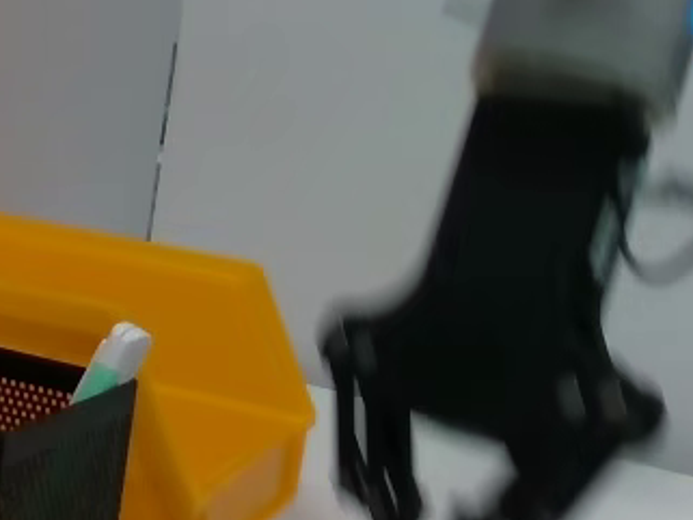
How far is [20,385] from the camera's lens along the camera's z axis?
403 millimetres

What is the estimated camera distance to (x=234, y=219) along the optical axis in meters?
0.890

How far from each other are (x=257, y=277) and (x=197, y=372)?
49mm

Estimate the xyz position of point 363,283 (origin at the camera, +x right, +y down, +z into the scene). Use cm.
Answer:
(1.1, 1.6, 87.4)

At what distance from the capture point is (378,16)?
0.851m

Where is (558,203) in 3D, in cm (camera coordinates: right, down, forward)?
(5.9, -1.6, 36.8)

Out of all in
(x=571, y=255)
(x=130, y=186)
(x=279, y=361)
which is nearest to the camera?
(x=571, y=255)

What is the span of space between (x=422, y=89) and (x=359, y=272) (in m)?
0.129

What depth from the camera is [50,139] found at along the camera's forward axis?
772mm

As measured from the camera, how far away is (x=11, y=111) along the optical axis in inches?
28.67

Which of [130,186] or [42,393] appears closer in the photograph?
[42,393]

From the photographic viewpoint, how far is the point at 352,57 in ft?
2.816

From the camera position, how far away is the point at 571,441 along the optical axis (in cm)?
36.7

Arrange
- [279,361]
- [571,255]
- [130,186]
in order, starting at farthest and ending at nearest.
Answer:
1. [130,186]
2. [279,361]
3. [571,255]

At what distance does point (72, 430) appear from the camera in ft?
1.170

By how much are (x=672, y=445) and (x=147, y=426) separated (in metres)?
0.497

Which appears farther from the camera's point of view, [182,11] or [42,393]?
[182,11]

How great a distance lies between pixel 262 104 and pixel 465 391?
53.0cm

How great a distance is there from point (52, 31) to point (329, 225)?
22.7 centimetres

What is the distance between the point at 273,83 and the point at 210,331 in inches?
13.52

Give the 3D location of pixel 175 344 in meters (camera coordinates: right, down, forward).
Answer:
(-0.073, 0.036, 0.567)

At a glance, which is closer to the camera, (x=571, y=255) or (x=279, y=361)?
(x=571, y=255)

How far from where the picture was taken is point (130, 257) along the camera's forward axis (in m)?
0.568
